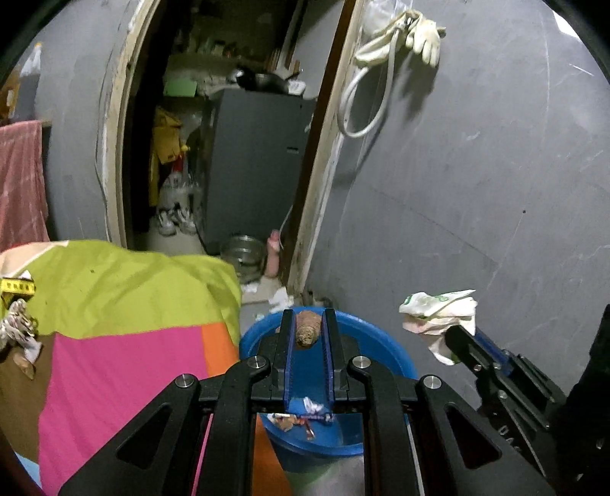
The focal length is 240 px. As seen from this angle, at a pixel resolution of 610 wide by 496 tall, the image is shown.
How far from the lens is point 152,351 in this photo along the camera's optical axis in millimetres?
156

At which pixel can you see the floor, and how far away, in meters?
(259,296), 1.019 meters

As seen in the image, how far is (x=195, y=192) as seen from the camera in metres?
1.324

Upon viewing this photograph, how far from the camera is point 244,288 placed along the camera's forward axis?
103.6 cm

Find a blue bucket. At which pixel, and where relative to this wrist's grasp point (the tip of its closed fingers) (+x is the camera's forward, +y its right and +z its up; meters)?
(381, 343), offset (0.244, 0.132, -0.116)

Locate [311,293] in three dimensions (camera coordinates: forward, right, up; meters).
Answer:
(1.075, 0.023, -0.169)

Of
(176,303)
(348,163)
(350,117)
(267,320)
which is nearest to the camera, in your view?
(176,303)

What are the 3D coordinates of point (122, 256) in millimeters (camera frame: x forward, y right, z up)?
(253, -257, 2)

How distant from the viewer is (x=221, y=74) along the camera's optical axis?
1323 millimetres

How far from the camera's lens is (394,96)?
0.608 meters

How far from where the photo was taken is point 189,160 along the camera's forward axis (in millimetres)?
1361

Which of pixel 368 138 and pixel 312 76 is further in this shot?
pixel 312 76

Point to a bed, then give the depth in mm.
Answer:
(114, 290), 198 mm

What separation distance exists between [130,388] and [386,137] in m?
0.848

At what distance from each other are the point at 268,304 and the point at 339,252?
0.375 metres

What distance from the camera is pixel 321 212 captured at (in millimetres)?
878

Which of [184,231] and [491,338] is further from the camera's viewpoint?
[184,231]

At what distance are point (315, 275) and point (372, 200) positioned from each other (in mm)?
432

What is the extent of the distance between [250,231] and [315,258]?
40.7cm

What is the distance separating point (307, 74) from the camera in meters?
1.114
